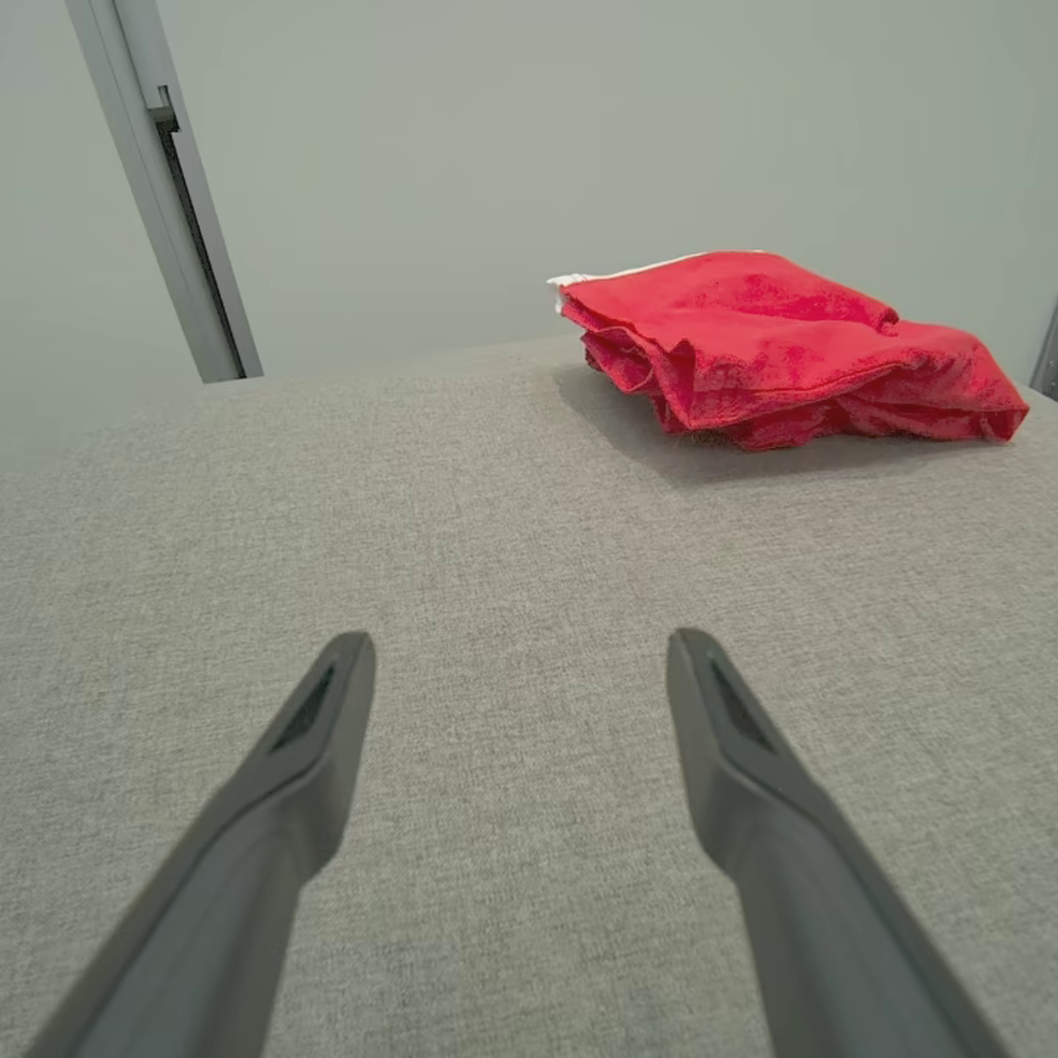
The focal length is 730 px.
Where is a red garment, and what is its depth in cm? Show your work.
Location: (778, 362)
Edges: (586, 356), (978, 341)
Size in pixels = √((978 - 586)² + (356 - 341)²) = 392 px
Actual size ≈ 15.4 cm
Distance = focal length × actual size / size in pixels = 730 × 15.4 / 392 = 28.7 cm
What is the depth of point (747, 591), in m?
0.24
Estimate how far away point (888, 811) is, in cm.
17.6
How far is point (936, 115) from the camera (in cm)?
71.7
